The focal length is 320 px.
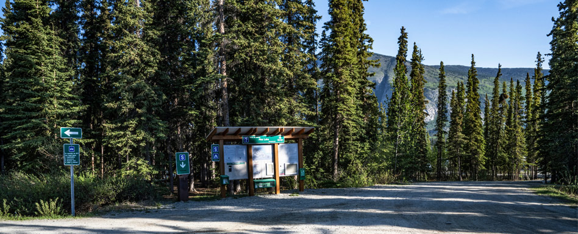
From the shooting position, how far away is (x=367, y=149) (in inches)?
1000

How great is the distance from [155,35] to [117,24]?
6.66 feet

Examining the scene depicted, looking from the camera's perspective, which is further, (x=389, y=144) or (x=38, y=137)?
(x=389, y=144)

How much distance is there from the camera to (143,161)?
719 inches

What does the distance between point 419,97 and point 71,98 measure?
39330 millimetres

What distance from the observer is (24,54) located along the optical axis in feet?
65.5

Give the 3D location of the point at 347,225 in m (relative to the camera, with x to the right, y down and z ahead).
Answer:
(1.43, 2.64, 7.89)

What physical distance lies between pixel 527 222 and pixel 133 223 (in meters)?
9.98

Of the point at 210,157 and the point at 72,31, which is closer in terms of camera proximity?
the point at 72,31

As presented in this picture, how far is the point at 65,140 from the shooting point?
19.8m

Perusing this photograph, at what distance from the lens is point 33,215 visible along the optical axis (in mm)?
10219

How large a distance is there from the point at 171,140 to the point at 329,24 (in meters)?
14.7

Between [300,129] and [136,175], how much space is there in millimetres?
9113

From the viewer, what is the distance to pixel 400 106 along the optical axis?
89.1 feet

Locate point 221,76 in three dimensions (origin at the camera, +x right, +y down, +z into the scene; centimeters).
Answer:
(-364, -217, 1752)

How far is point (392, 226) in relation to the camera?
766 cm

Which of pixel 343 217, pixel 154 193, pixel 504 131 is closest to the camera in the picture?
pixel 343 217

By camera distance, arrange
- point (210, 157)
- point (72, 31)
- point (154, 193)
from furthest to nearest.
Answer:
point (210, 157) → point (72, 31) → point (154, 193)

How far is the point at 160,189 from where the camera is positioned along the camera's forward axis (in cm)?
1462

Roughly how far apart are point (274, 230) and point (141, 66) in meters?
14.9

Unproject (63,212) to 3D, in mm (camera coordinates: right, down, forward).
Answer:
(-7014, 2972, 10062)

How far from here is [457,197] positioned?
12.9 meters

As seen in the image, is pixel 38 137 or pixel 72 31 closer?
pixel 38 137
